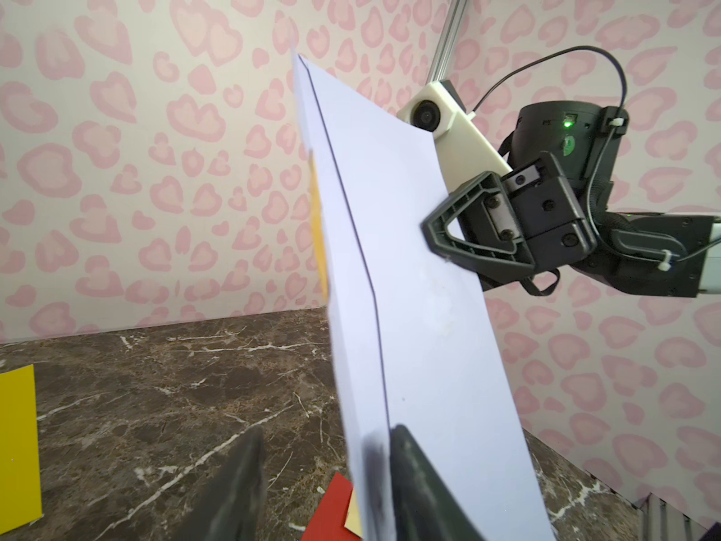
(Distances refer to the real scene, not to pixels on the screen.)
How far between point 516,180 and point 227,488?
0.209m

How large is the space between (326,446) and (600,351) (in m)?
0.581

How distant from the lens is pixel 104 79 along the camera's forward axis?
391 millimetres

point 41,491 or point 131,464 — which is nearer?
point 41,491

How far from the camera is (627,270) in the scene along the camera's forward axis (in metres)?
0.242

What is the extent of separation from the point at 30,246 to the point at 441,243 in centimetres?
57.4

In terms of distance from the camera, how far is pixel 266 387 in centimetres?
49.9

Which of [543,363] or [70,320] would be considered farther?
[543,363]

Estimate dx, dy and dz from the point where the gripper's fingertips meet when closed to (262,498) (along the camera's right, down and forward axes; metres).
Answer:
(-0.011, -0.003, -0.030)

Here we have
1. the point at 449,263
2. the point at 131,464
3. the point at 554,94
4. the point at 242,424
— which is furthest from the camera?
the point at 554,94

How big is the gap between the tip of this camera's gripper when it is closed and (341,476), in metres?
0.374

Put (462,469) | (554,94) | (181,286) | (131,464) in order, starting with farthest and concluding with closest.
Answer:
(554,94)
(181,286)
(131,464)
(462,469)

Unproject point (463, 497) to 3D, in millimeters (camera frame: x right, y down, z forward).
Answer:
(36, 75, 112)

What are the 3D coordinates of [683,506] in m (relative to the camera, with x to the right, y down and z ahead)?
(0.559, 0.387, 0.602)

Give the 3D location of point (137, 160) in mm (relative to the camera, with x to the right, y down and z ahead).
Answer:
(-364, -168, 451)

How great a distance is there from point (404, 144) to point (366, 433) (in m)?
0.141

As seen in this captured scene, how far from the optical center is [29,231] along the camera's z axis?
383mm

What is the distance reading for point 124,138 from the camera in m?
0.429

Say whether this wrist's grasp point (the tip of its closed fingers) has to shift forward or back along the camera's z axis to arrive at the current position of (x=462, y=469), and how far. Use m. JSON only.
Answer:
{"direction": "forward", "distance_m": 0.021}

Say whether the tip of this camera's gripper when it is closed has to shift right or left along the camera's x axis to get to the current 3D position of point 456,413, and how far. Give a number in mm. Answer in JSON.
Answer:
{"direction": "right", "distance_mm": 48}

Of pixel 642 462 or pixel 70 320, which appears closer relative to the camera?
pixel 70 320

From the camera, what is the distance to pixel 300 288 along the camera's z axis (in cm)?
82.4

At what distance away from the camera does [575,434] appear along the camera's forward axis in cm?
69.5

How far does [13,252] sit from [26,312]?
0.094m

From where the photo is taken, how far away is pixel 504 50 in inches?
30.13

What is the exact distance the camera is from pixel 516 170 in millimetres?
200

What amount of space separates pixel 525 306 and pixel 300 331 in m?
0.526
